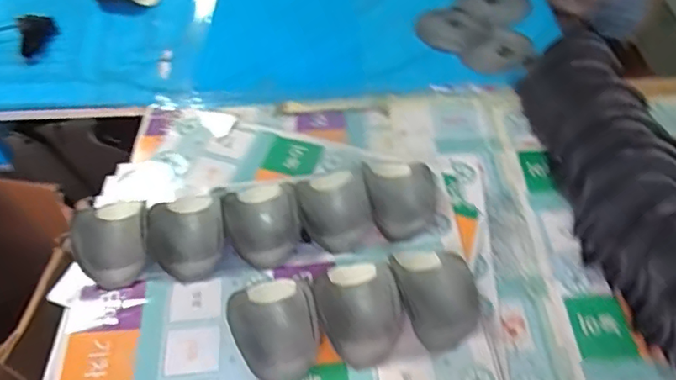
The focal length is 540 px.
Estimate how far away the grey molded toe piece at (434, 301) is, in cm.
69.2
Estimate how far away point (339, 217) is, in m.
0.77
